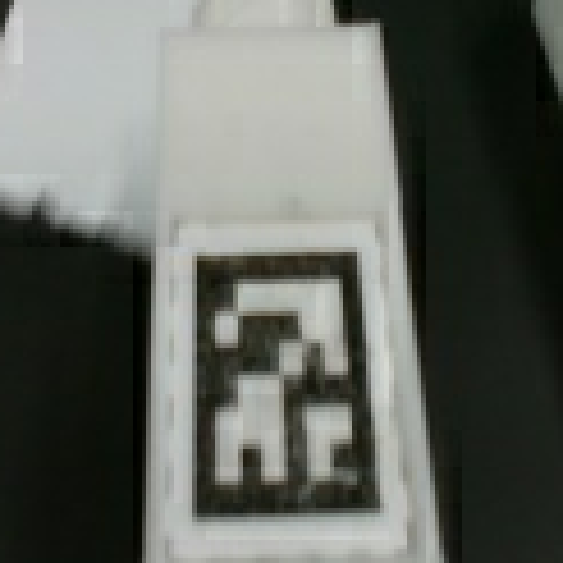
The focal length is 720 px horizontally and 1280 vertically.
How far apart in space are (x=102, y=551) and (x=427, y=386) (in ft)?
0.206

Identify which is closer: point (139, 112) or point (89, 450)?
point (89, 450)

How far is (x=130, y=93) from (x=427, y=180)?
0.067m

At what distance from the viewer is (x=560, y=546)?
12.8 centimetres

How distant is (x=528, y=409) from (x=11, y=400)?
0.323ft

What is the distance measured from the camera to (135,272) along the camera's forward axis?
0.147 m

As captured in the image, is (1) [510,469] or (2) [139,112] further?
(2) [139,112]

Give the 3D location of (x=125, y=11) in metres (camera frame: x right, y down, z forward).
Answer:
(-0.037, -0.036, 0.171)

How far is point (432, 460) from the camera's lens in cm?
13.3

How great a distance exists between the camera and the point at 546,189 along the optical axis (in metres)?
0.153

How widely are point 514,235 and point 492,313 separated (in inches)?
0.48

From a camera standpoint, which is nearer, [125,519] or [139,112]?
[125,519]

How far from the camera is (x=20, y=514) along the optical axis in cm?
13.1

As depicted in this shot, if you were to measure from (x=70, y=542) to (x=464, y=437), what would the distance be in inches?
2.87

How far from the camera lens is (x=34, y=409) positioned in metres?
0.138

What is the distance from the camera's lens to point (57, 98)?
0.163m

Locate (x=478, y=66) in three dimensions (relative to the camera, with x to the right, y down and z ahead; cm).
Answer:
(4.4, -2.7, 16.4)

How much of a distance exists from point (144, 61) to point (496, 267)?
8.1 centimetres

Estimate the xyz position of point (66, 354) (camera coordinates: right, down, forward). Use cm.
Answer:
(-4.3, 0.8, 14.1)

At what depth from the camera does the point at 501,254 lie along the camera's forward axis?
0.484 ft

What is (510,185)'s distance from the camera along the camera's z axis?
0.153 metres
